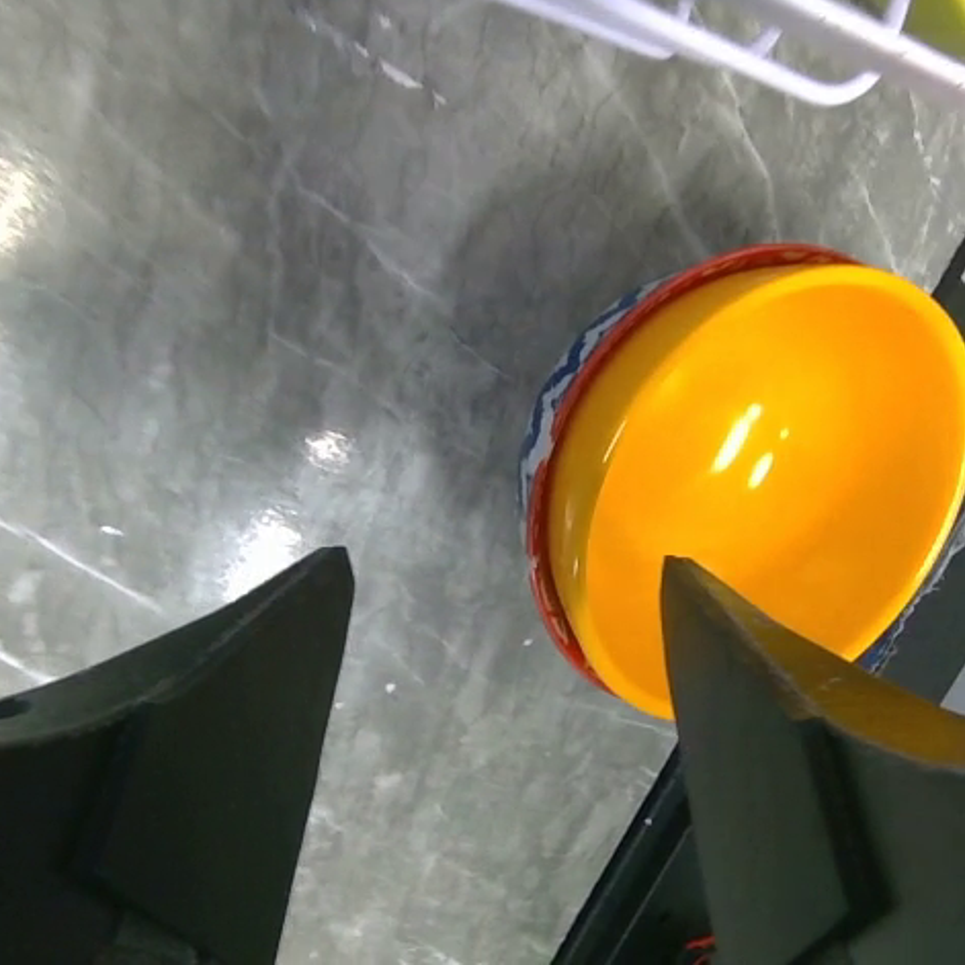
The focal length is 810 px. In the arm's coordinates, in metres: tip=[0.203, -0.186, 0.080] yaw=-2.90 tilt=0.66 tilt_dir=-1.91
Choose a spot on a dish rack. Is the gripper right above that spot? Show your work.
Dish rack: at (650, 21)
Going straight down, the gripper lands at: (407, 456)
Gap right in the picture ≈ 0.021 m
Gap up in the picture ≈ 0.092 m
Picture right, in the arm's axes = (cos(yaw), sin(yaw)) = (cos(-2.90), sin(-2.90)) = (-0.971, -0.239)
Picture up, in the arm's axes = (-sin(yaw), cos(yaw)) = (0.239, -0.971)
Move = gap right × picture right + gap up × picture up = 0.021 × (-0.971, -0.239) + 0.092 × (0.239, -0.971) = (0.002, -0.094) m
Target = tip + move = (0.203, -0.186) + (0.002, -0.094) = (0.205, -0.280) m
Length of the move = √(0.002² + (-0.094)²) = 0.094 m
Lined up (within 0.02 m)? 0.094 ≥ 0.02, so no
